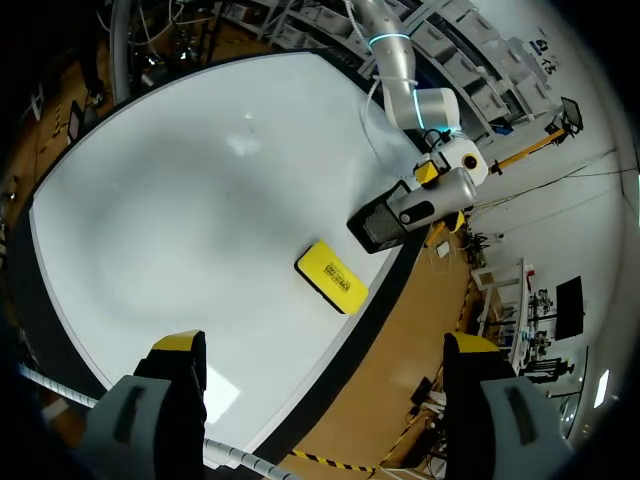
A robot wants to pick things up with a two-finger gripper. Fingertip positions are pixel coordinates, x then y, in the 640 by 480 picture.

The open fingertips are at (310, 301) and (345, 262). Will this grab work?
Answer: Yes

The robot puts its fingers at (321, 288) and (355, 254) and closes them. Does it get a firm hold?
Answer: No

